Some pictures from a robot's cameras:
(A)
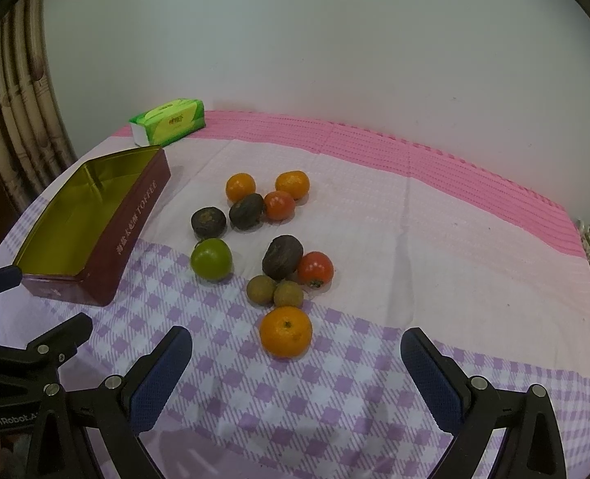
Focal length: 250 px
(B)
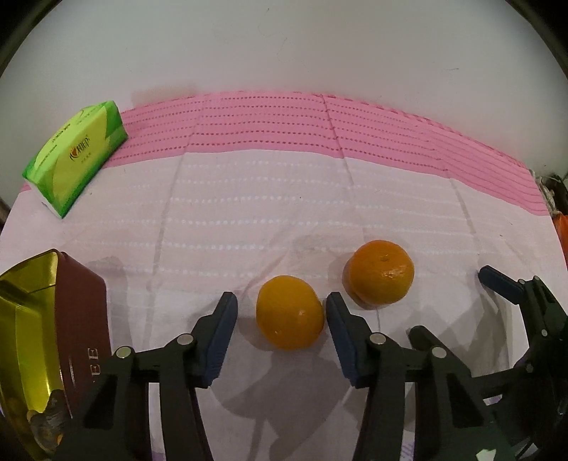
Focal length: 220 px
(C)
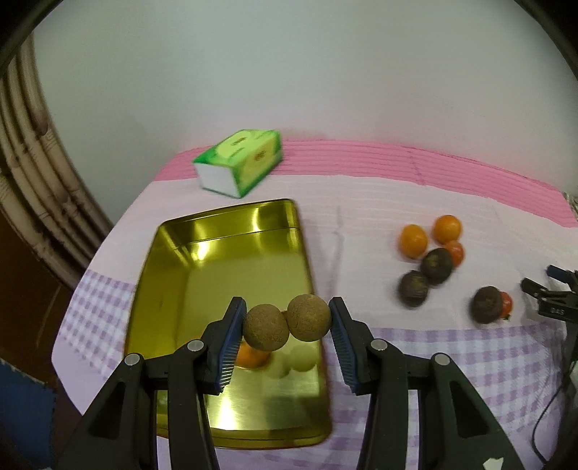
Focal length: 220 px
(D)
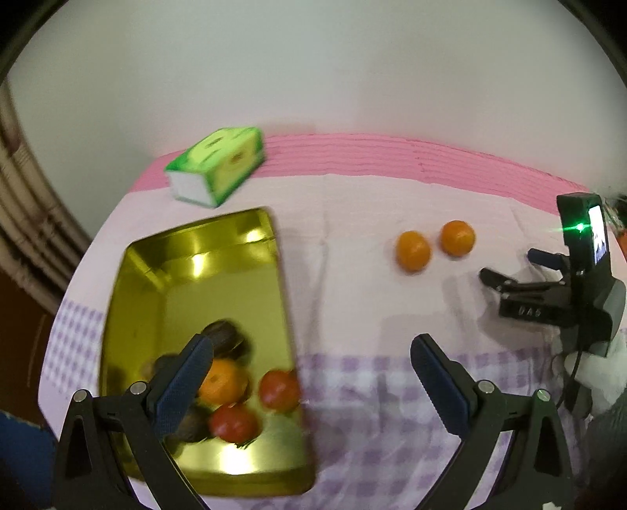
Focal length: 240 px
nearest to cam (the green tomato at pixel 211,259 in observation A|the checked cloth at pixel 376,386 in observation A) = the checked cloth
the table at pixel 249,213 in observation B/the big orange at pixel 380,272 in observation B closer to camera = the big orange
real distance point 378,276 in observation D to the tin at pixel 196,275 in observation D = 7.4 inches
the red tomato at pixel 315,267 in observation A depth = 7.9 inches
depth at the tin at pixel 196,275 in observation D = 9.4 inches
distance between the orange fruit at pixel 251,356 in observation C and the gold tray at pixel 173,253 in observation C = 7.0 inches
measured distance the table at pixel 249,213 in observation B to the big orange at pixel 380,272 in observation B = 3.8 inches
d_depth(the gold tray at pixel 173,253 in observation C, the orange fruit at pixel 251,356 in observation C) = 4.1 inches
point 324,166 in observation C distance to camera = 14.5 inches
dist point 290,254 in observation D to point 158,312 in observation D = 6.1 inches
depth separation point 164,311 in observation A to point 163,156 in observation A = 4.6 inches
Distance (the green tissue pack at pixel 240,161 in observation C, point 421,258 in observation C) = 10.8 inches
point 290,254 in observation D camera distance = 9.8 inches
